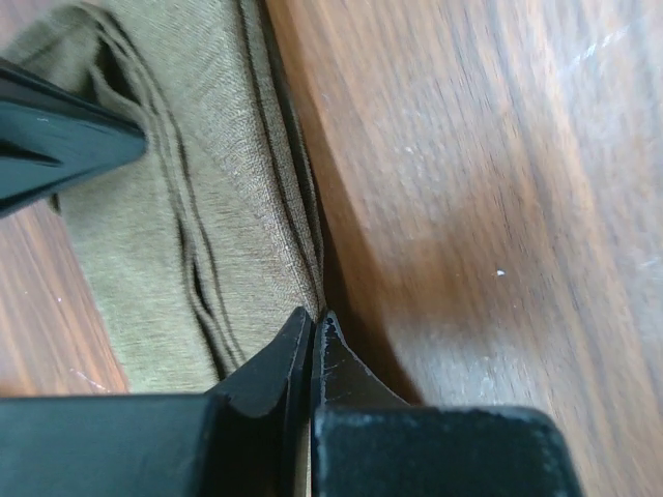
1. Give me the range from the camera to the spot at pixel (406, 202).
Looks like 0.150 m.
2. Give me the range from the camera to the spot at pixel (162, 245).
Looks like 0.192 m.
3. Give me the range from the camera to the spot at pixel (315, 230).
Looks like 0.160 m.
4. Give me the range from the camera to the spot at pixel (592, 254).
Looks like 0.128 m.
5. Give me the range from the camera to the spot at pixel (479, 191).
Looks like 0.138 m.
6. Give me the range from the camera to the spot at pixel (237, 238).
Looks like 0.172 m.
